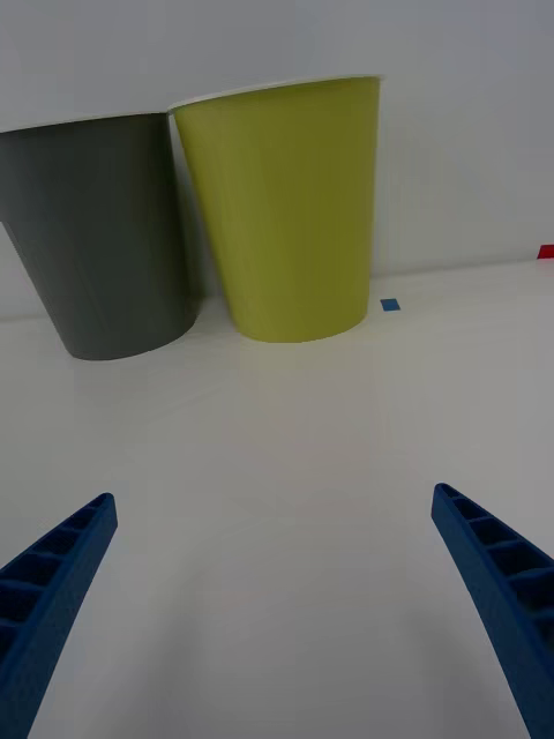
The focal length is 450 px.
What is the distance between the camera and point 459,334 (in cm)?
44.4

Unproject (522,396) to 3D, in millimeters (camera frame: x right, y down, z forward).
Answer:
(187, 20, 340)

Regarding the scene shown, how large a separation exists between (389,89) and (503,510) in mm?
466

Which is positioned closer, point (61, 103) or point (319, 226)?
point (319, 226)

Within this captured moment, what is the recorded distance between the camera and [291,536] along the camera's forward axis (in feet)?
0.828

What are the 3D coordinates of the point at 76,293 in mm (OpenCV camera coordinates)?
(-198, -76, 449)

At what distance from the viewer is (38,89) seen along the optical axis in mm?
501

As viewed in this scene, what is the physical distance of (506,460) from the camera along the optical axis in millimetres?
283

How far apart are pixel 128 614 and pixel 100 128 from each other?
0.370 metres

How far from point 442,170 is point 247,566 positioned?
51.5 cm

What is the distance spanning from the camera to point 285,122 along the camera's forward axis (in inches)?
13.96

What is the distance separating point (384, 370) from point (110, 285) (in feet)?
0.913

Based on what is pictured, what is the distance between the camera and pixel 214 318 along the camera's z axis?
1.857 feet

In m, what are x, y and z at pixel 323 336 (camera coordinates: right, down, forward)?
(0.050, -0.035, 0.472)

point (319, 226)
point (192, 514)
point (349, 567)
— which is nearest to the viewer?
point (349, 567)

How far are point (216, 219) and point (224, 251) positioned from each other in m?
0.031

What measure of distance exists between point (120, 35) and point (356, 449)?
1.614 ft

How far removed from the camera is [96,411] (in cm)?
40.1

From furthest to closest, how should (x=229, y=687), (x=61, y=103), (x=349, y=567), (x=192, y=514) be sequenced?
(x=61, y=103)
(x=192, y=514)
(x=349, y=567)
(x=229, y=687)

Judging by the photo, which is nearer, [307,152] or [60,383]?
[307,152]

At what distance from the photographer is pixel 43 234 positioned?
1.362 feet

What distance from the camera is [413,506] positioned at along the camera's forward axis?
0.260 m

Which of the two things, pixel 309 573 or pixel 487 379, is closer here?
pixel 309 573
